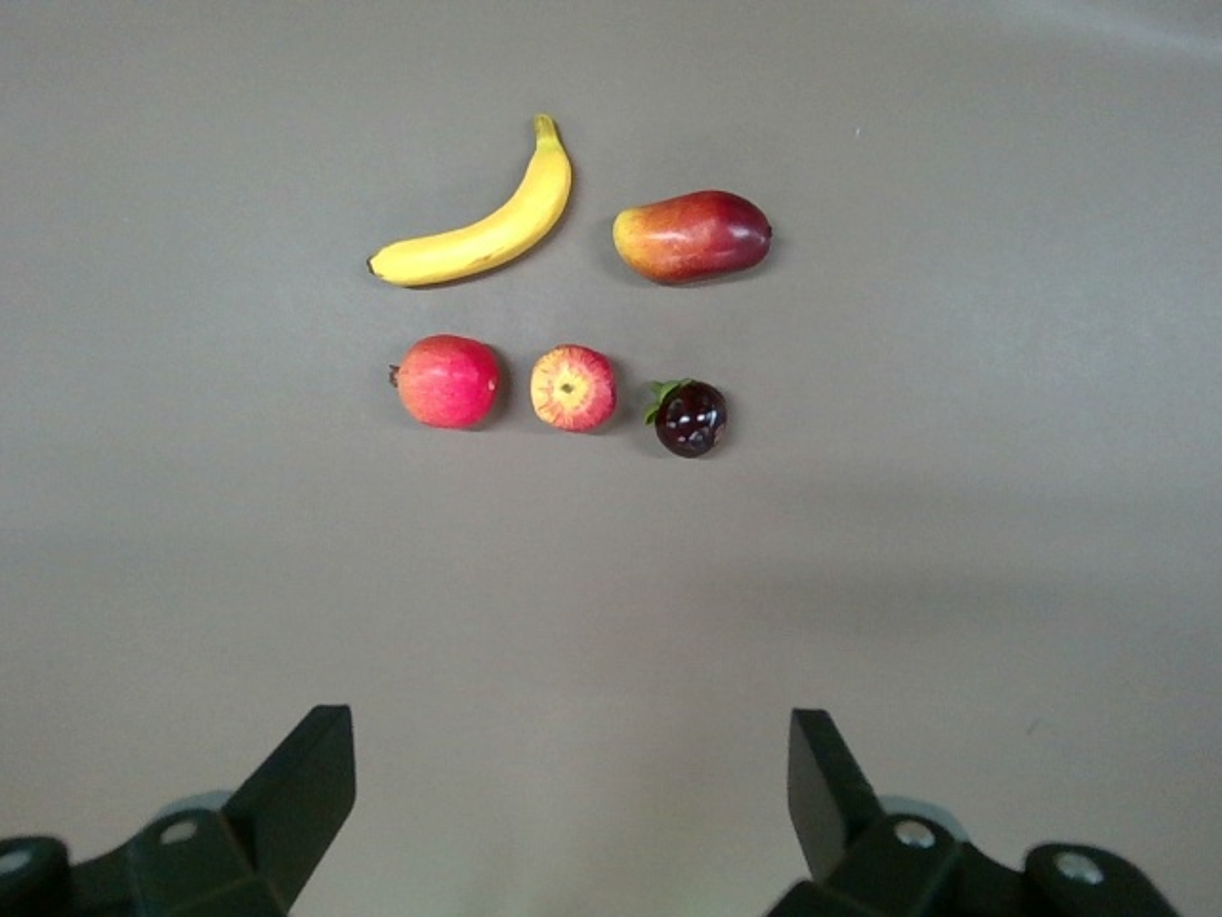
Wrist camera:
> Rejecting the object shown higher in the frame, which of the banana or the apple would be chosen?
the apple
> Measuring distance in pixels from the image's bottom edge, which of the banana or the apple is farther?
the banana
